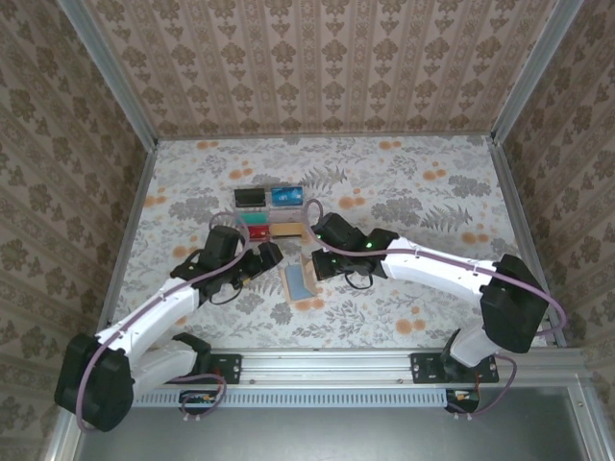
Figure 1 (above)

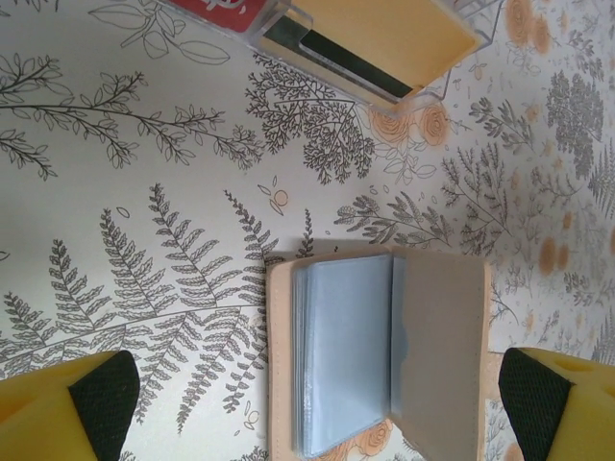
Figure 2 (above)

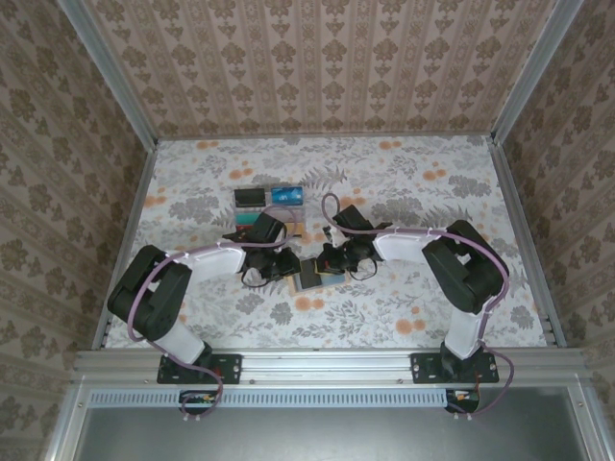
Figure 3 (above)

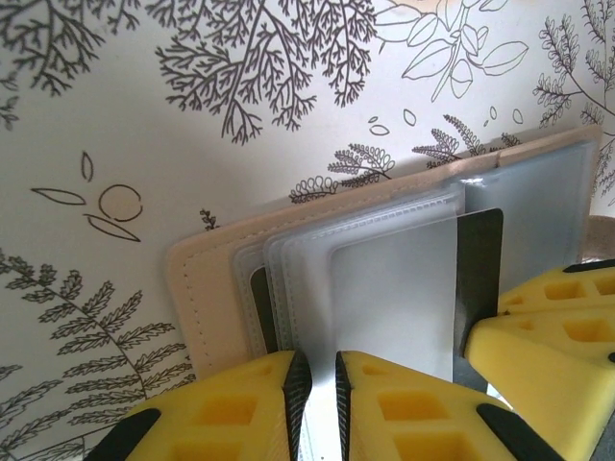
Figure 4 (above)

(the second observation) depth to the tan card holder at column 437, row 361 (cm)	17.9
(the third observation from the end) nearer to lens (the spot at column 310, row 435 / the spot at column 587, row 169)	spot at column 310, row 435
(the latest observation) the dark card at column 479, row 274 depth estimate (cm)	11.1
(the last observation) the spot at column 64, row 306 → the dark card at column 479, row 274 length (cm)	10.5
